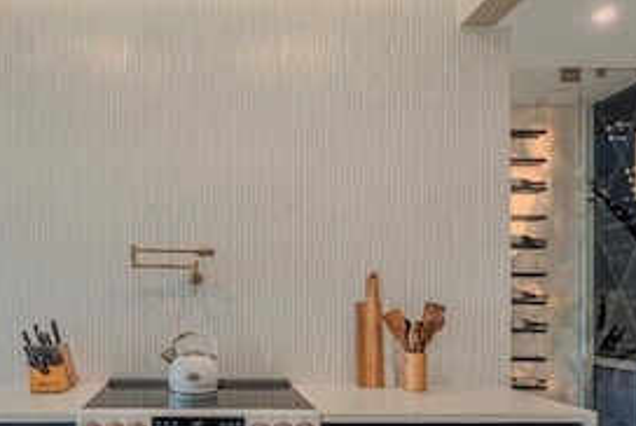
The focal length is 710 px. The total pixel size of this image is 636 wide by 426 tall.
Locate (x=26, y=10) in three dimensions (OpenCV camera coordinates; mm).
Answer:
(-1152, -792, 2791)

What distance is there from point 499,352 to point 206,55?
5.36 ft

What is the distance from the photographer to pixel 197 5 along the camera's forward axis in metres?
2.89

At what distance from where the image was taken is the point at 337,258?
2872 millimetres

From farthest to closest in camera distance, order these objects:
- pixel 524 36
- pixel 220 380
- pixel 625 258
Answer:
pixel 625 258, pixel 524 36, pixel 220 380

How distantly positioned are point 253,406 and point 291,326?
67cm

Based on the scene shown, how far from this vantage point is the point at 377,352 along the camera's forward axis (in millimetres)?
2747

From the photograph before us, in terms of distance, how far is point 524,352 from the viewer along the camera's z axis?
5.10 metres

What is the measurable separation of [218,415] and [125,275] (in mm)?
919

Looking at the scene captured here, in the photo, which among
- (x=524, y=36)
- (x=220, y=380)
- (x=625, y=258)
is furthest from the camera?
(x=625, y=258)

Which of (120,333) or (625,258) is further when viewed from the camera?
(625,258)

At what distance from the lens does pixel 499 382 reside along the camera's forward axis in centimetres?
289

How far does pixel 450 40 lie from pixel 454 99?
0.23 metres

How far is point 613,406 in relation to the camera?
4.94 metres

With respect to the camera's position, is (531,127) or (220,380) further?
(531,127)

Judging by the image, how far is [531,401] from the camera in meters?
2.51

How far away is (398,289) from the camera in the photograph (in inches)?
114

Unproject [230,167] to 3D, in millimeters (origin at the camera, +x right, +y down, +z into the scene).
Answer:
(-357, -173, 2849)

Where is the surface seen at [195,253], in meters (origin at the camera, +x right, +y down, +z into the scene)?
(-0.48, 0.16, 2.75)

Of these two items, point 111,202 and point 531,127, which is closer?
point 111,202

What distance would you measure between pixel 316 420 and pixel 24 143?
5.20 feet

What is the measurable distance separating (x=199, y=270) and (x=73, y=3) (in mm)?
1159

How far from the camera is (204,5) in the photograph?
289cm
